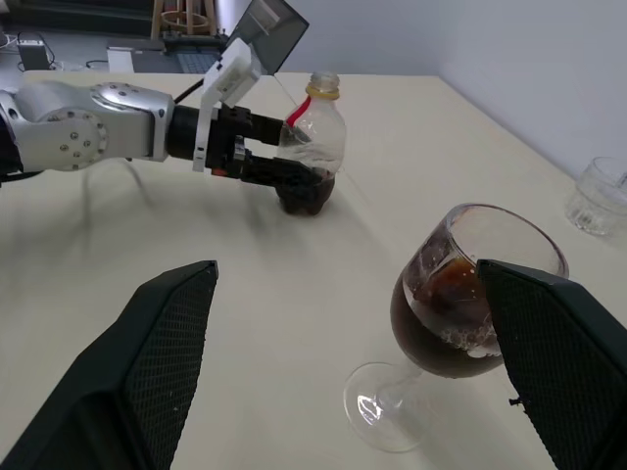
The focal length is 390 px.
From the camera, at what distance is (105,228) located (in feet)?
1.204

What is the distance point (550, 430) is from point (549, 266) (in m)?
0.112

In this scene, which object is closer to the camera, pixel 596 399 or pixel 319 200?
pixel 596 399

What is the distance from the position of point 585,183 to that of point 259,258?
0.436 meters

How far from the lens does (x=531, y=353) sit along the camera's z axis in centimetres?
7.9

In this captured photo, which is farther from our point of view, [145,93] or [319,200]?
[319,200]

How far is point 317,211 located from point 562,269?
295mm

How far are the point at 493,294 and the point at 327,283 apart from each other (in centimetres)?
27.5

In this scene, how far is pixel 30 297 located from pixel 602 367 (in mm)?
362

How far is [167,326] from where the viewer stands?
0.071 metres

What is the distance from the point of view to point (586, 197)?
0.498 m

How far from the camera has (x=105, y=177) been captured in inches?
16.49

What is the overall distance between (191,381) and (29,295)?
0.977 ft

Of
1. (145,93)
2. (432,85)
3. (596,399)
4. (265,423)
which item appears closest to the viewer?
(596,399)

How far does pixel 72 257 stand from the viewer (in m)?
0.338

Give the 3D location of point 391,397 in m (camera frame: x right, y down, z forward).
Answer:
(0.064, 0.124, 0.296)

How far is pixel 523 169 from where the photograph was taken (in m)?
0.617

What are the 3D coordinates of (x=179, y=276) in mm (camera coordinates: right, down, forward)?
(-28, 9, 83)

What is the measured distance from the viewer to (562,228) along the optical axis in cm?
51.3

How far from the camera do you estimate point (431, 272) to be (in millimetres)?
170

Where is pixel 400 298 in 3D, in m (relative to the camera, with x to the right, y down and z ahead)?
(0.046, 0.031, 0.192)

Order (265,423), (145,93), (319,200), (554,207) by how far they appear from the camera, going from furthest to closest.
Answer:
(554,207), (319,200), (145,93), (265,423)

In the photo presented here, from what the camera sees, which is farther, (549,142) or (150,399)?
(549,142)
